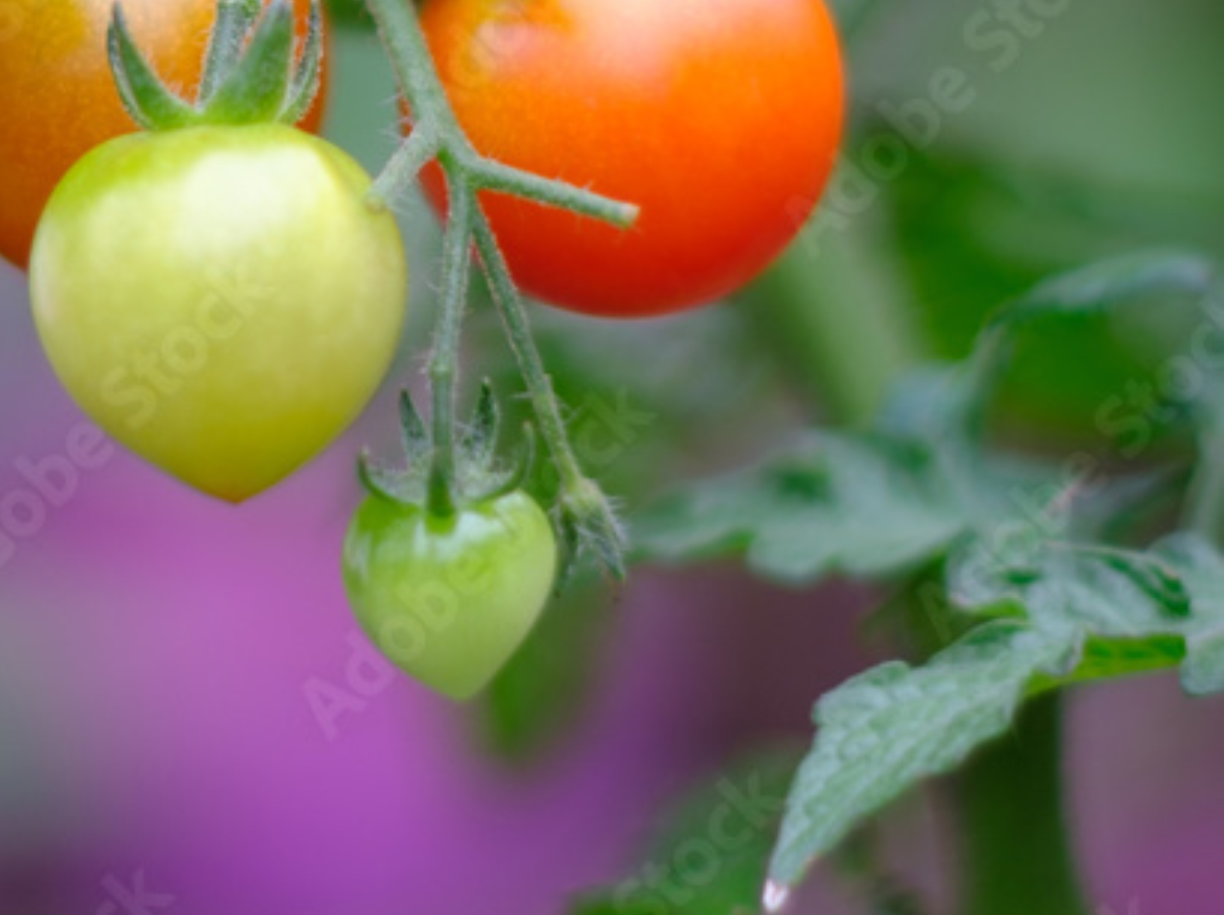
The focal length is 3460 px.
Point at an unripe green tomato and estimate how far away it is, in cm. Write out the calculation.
Pixel: (219, 297)
Endpoints: (58, 183), (366, 402)
Size in the image = sqrt((366 - 58)**2 + (402 - 183)**2) = 378 px
True size ~ 2.3 cm
Distance from the camera = focal length * true size / size in the image = 3460 * 2.3 / 378 = 21.1 cm
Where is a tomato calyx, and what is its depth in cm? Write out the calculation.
Pixel: (225, 70)
Endpoints: (118, 88), (321, 55)
Size in the image = sqrt((321 - 118)**2 + (88 - 55)**2) = 206 px
True size ~ 1.3 cm
Distance from the camera = focal length * true size / size in the image = 3460 * 1.3 / 206 = 21.8 cm
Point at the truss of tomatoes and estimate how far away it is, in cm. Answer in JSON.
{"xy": [237, 183], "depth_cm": 20.6}
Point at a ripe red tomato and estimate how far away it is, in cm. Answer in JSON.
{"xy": [650, 100], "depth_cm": 21.5}
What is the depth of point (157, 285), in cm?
20.5
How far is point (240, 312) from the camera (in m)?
0.204
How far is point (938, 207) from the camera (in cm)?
30.5
